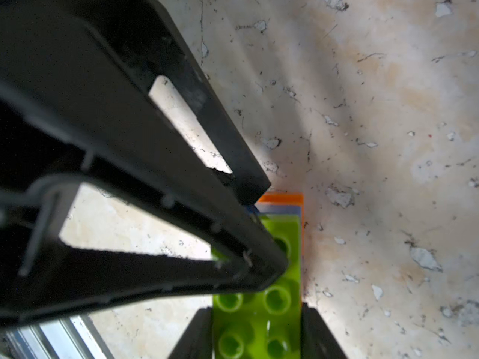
claw tip to the green brick at <256, 329> distance: 5 millimeters
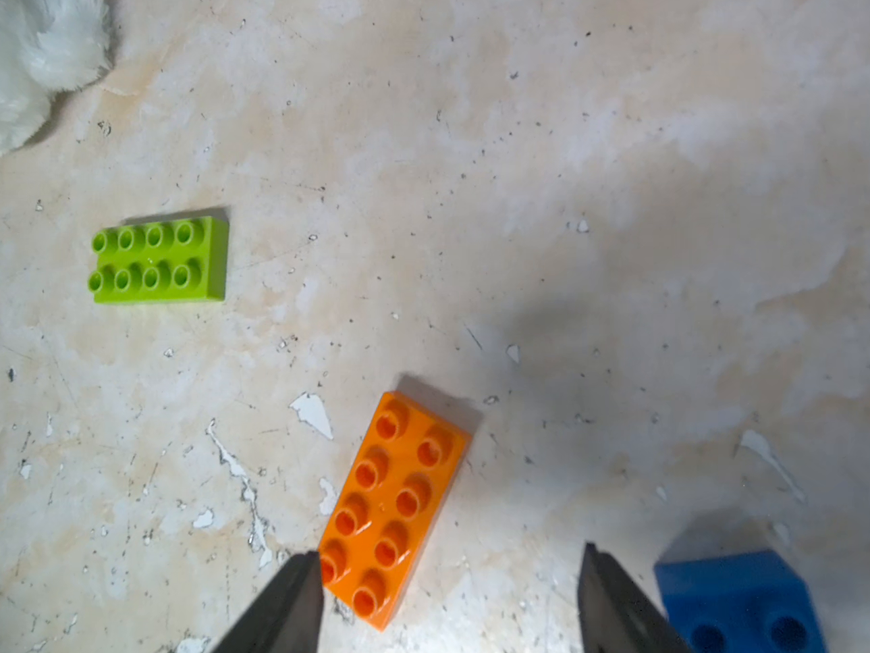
claw tip to the blue brick at <750, 618> distance: 74 millimeters
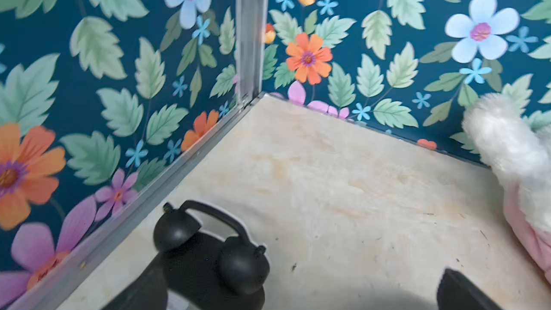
claw tip to the black alarm clock at <207, 291> distance: 114 millimeters
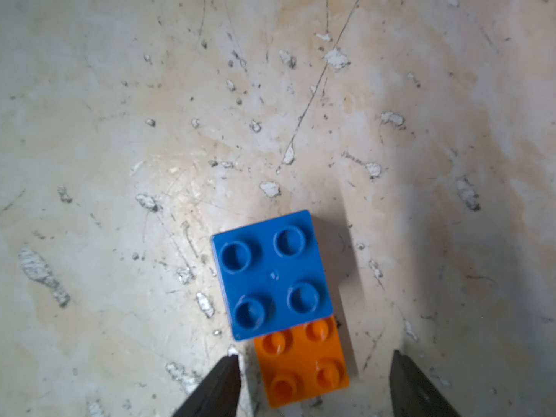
claw tip to the blue brick at <272, 274> distance: 38 millimeters
